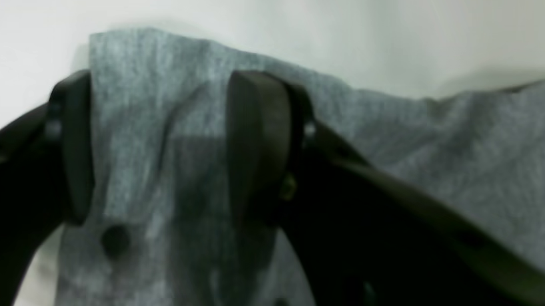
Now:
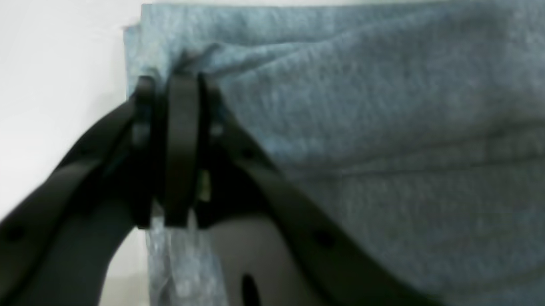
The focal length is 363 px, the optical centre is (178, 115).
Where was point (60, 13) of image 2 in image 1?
out of view
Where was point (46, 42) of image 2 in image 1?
out of view
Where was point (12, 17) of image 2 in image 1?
out of view
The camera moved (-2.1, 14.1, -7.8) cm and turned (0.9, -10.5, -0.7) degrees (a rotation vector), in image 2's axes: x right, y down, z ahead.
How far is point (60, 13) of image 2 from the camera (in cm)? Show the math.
In image 1: out of view, so can't triangulate
Depth ≈ 19.7 cm
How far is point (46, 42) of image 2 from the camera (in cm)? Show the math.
In image 1: out of view, so can't triangulate
Depth ≈ 19.9 cm
